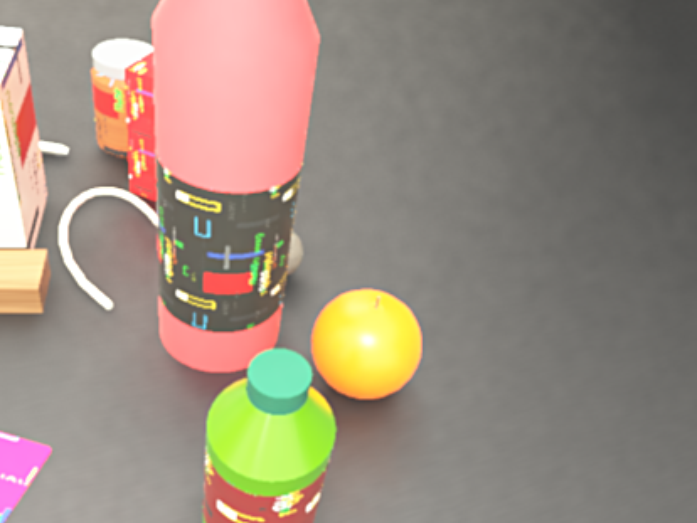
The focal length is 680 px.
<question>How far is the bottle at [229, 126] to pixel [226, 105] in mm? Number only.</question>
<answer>13</answer>
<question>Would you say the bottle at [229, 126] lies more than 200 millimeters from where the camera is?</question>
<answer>yes</answer>
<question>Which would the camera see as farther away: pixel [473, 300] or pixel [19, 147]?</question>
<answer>pixel [473, 300]</answer>
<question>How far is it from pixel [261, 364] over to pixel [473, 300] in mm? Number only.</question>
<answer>305</answer>
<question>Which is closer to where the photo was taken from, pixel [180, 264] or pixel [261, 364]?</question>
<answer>pixel [261, 364]</answer>
